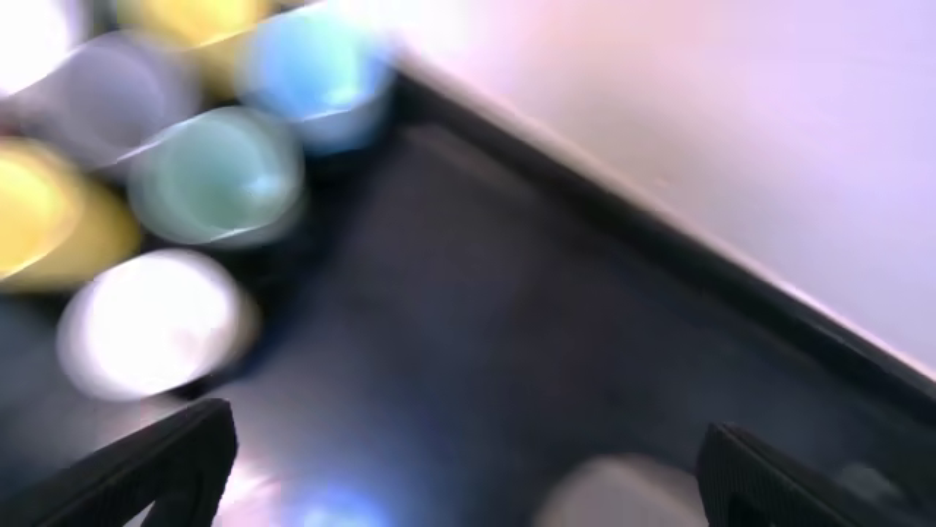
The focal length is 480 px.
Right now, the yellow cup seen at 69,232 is 274 millimetres from the gripper tips.
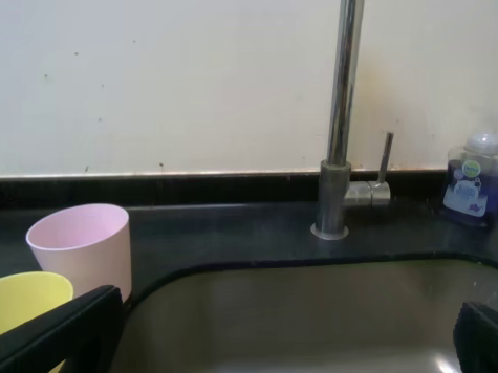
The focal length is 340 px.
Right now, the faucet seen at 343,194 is 317 millimetres from the gripper tips.
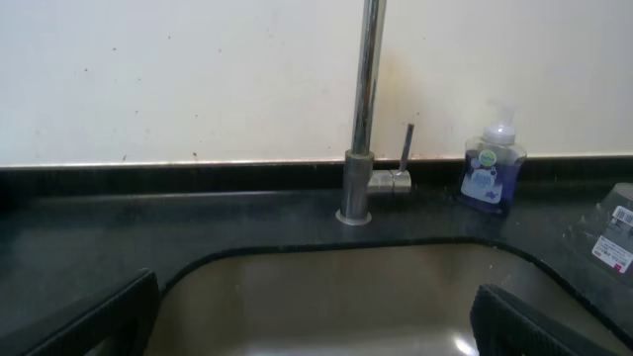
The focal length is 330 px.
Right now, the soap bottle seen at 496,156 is 440 millimetres from the gripper tips.
